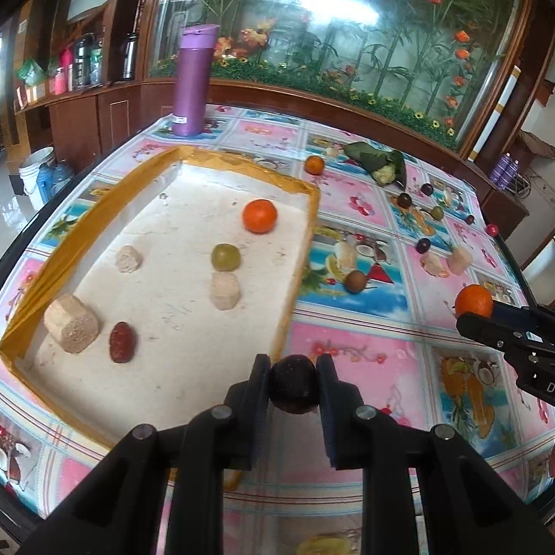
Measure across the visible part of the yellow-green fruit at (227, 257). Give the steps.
Actual span ≈ 2.5 cm
Edges: (211, 257), (240, 257)
Apparent span = 240 - 211 = 29 px
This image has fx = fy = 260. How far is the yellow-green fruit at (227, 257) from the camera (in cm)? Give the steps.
Depth = focal length × actual span / apparent span = 260 × 2.5 / 29 = 22.4 cm
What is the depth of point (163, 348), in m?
0.170
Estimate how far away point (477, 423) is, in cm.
18.8
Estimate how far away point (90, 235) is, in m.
0.177
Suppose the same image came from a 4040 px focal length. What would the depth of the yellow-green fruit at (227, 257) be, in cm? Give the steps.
Depth = focal length × actual span / apparent span = 4040 × 2.5 / 29 = 348.3 cm
